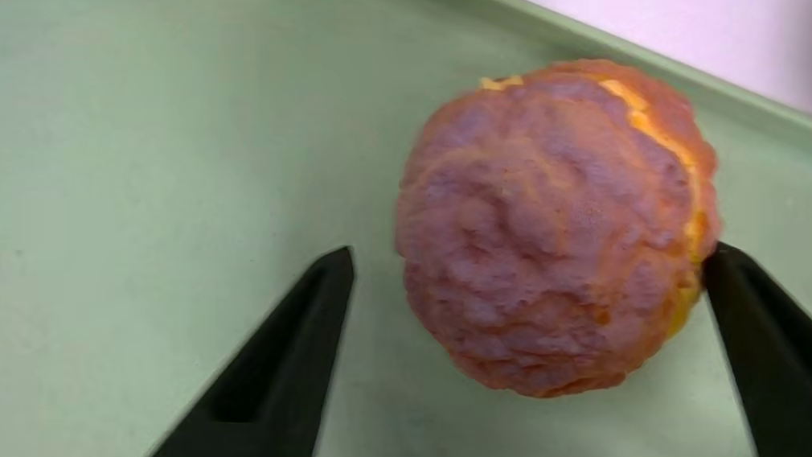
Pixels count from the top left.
relative to the orange-topped bun, is the tray at pixel (190, 124) left or right in the picture? Answer in JSON.
Answer:
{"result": "left"}
Fingers open to 30 mm. Is the orange-topped bun too wide for them? Answer in JSON.
Answer:
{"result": true}
On screen, must the orange-topped bun move down or up to reach the tray at pixel (190, 124)? Answer in JSON.
Answer:
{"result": "up"}
Tell me whether the tray at pixel (190, 124) has to head closer to the camera or farther from the camera to reach the orange-topped bun. Answer in JSON.
Answer:
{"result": "closer"}
